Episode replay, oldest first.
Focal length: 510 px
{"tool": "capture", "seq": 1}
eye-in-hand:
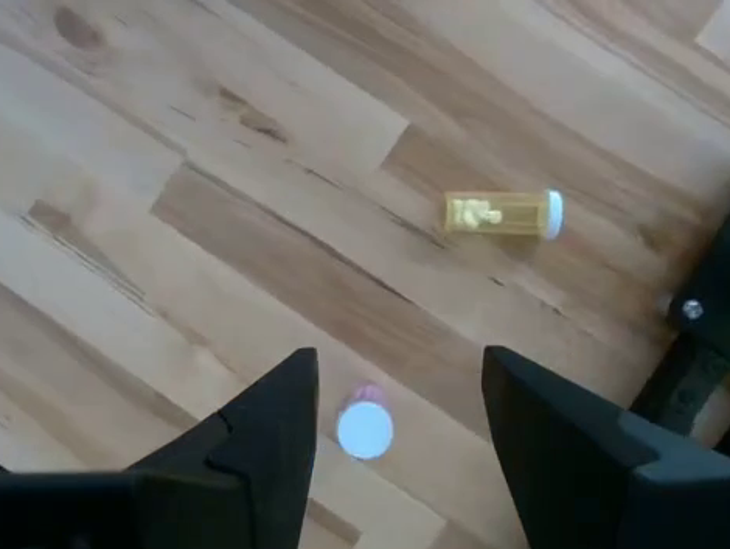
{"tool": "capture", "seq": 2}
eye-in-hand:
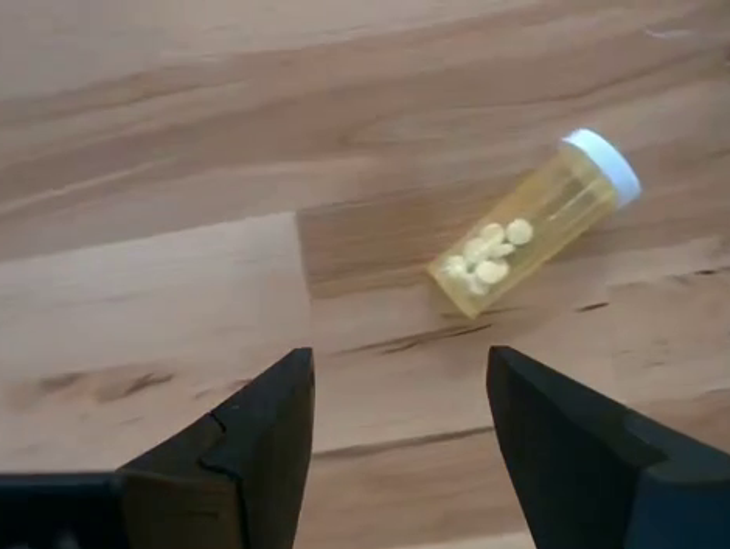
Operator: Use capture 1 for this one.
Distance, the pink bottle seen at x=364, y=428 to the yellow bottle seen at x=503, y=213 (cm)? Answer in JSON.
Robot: {"result_cm": 15.0}
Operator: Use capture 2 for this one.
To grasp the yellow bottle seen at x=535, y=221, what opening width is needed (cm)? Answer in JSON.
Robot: {"result_cm": 2.5}
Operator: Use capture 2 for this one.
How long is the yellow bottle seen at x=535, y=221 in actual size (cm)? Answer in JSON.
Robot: {"result_cm": 6.8}
